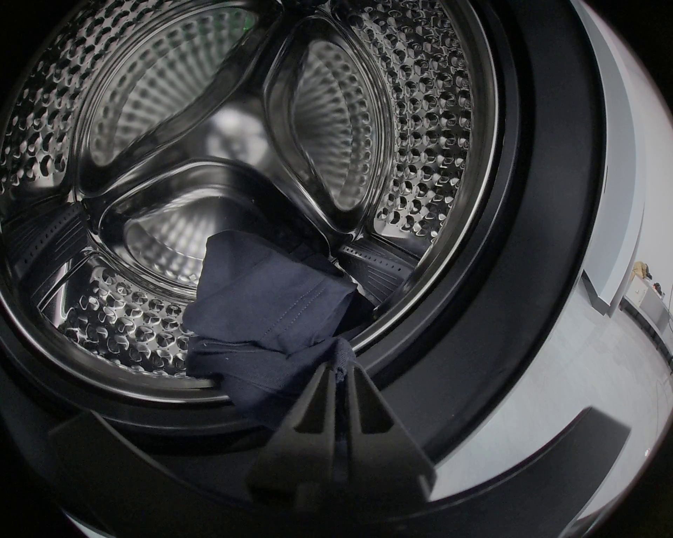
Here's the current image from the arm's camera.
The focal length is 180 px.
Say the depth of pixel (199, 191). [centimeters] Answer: 19.1 cm
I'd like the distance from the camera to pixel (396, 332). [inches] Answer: 4.1 in
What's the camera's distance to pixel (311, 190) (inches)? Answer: 10.3 in
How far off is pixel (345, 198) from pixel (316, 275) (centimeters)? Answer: 22.4 cm
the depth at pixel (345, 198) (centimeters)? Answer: 31.3 cm
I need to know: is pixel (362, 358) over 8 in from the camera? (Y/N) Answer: N
